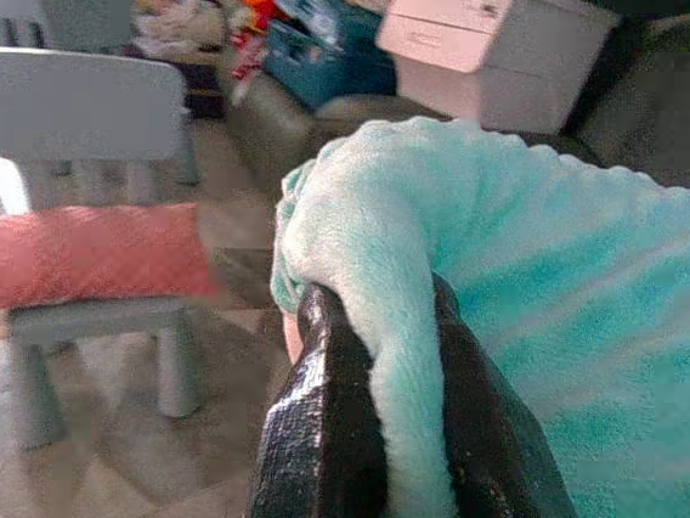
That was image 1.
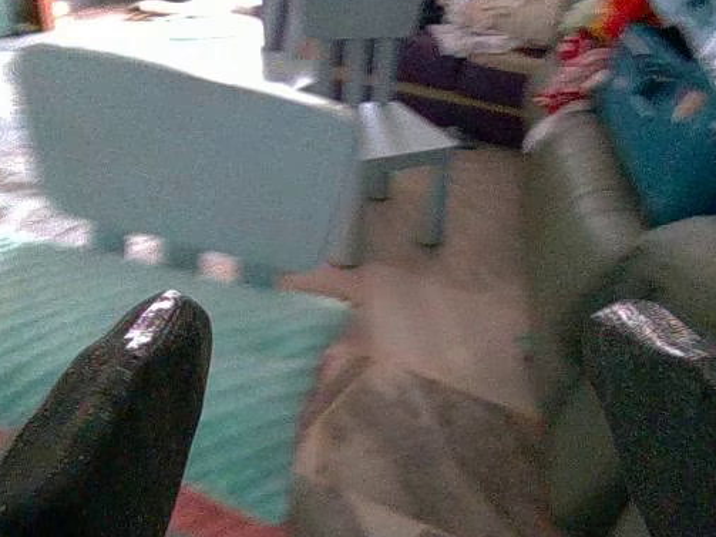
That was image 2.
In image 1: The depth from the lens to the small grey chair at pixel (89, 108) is 95.2 cm.
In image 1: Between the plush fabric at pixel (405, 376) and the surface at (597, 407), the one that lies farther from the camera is the surface at (597, 407).
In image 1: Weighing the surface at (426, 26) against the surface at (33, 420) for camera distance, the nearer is the surface at (33, 420).
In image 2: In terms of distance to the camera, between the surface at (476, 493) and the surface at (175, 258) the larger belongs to the surface at (476, 493).
